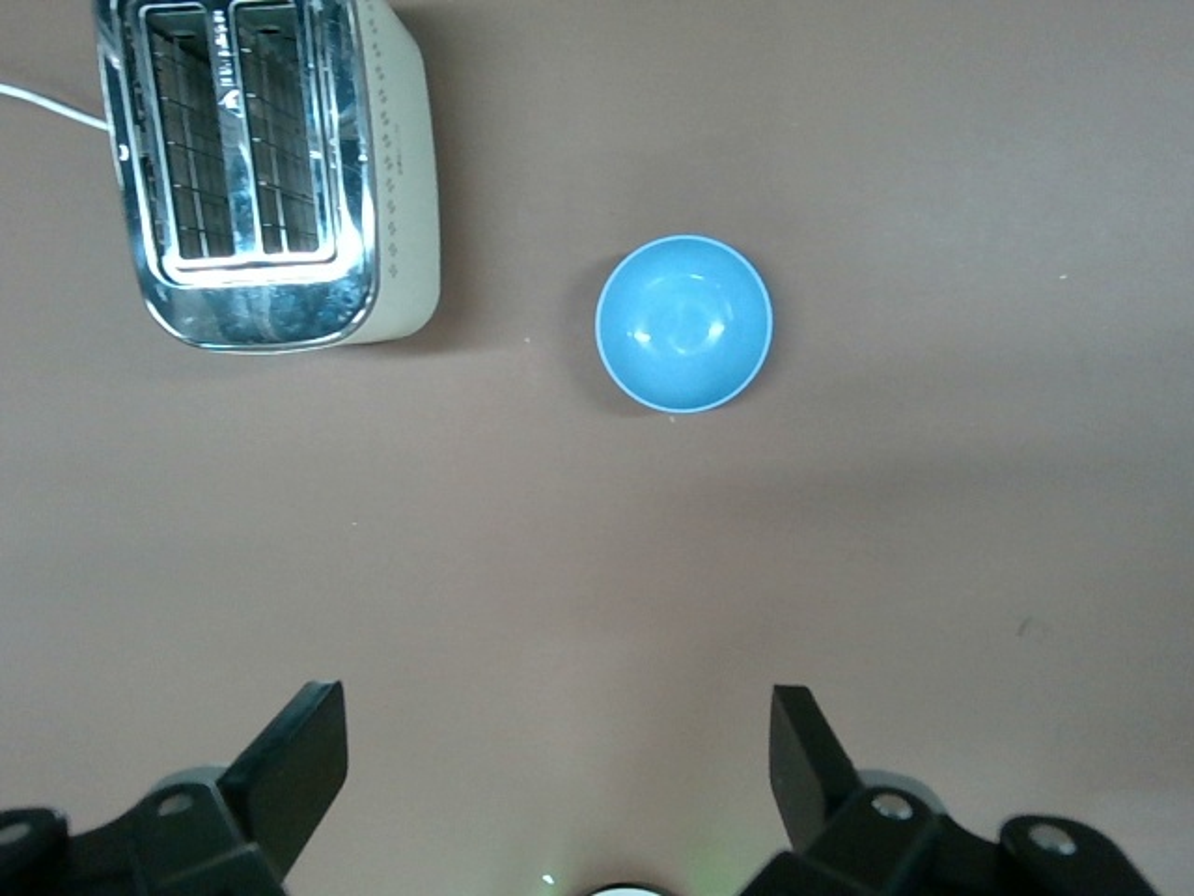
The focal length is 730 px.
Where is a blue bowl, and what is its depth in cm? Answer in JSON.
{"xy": [685, 307], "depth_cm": 59.7}
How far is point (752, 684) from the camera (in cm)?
67.2
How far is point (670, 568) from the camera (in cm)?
65.3
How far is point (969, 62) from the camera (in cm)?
56.6
